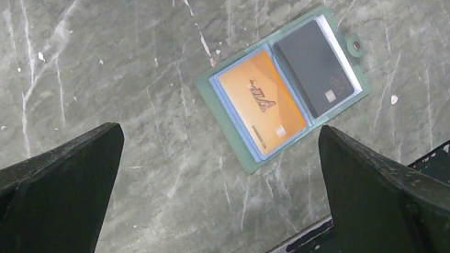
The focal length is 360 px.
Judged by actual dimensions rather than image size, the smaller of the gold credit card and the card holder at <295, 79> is the gold credit card.
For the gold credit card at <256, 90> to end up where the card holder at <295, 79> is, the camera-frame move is 0.039m to the right, 0.011m up and 0.009m forward.
